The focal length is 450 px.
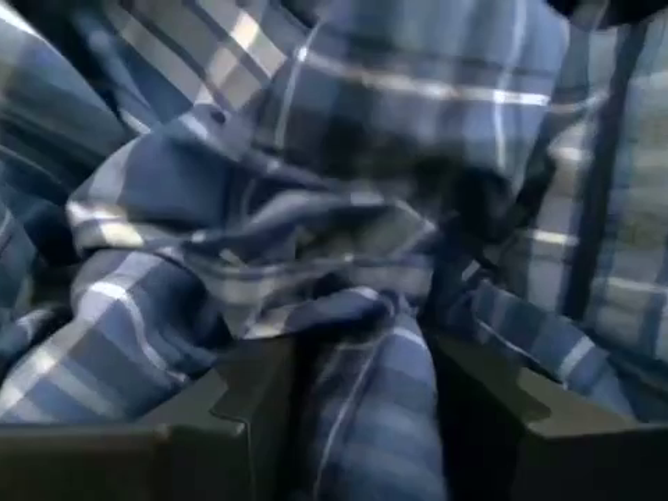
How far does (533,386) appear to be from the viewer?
0.228 ft

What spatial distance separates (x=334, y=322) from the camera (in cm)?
8.7

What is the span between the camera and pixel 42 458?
34 millimetres

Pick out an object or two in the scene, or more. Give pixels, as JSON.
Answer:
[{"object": "plaid garment", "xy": [363, 390]}]

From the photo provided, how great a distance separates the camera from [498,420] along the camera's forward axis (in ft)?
0.218

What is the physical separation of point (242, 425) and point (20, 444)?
1.10 inches

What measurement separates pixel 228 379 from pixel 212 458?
2.4 centimetres

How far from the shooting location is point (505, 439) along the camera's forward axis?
0.065 metres

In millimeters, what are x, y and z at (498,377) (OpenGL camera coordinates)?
(26, -20, -72)

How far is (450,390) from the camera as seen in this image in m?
0.083

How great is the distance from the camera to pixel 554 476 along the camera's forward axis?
0.055 m

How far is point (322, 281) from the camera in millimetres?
92

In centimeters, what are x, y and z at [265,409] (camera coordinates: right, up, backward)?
(-1.0, -2.4, -6.7)
